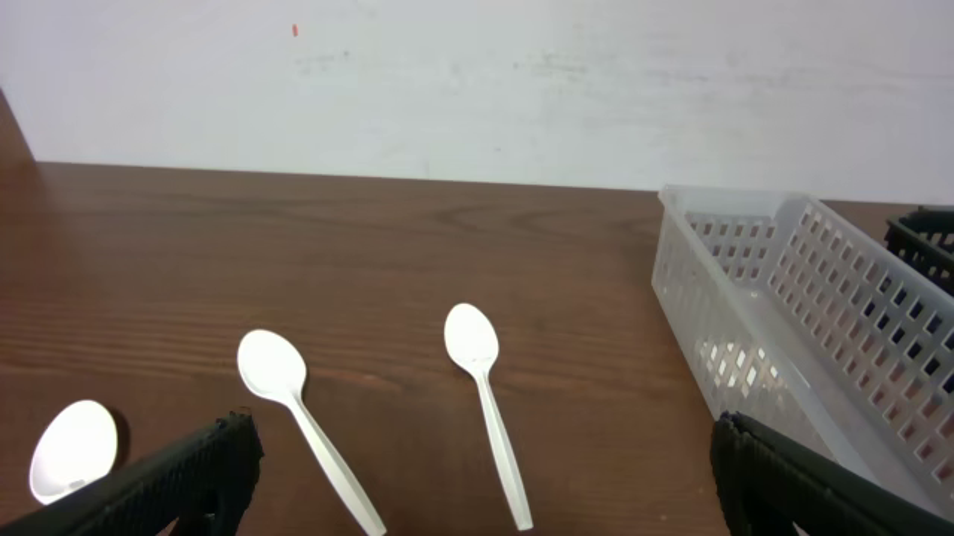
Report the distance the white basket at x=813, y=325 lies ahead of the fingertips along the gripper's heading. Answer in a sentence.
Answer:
Along where the gripper points, the separation between its tips and the white basket at x=813, y=325 is 0.24 meters.
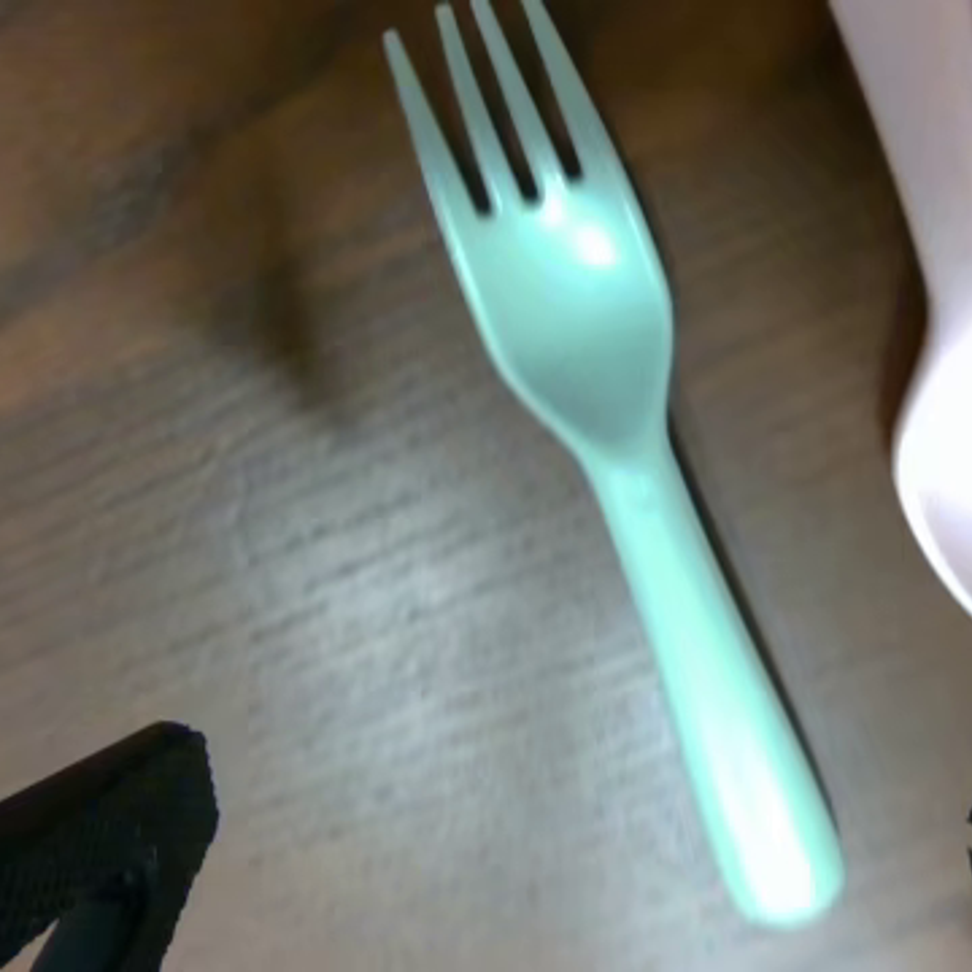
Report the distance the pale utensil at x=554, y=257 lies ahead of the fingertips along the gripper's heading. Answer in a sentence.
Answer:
Along where the gripper points, the separation between its tips and the pale utensil at x=554, y=257 is 0.05 meters.
